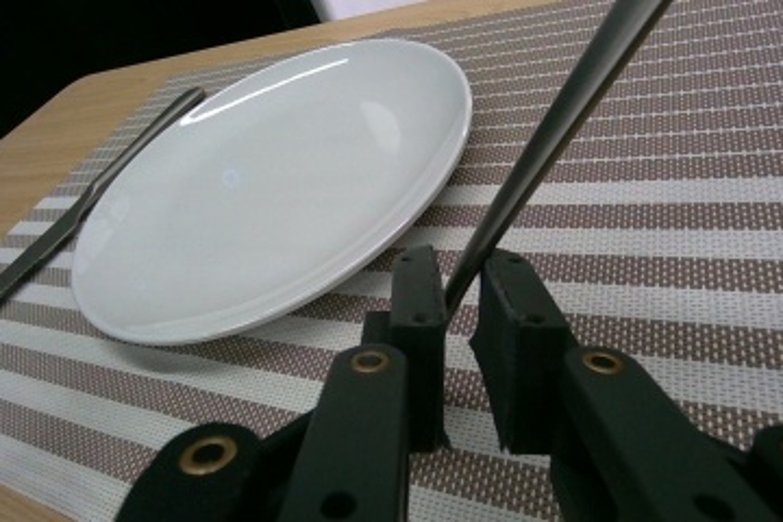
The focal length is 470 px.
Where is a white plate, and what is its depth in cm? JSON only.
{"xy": [272, 192], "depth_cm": 22.5}
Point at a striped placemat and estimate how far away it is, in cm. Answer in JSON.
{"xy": [694, 233], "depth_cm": 14.3}
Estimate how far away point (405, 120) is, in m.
0.23
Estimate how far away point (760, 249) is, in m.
0.13
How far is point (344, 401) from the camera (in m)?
0.06
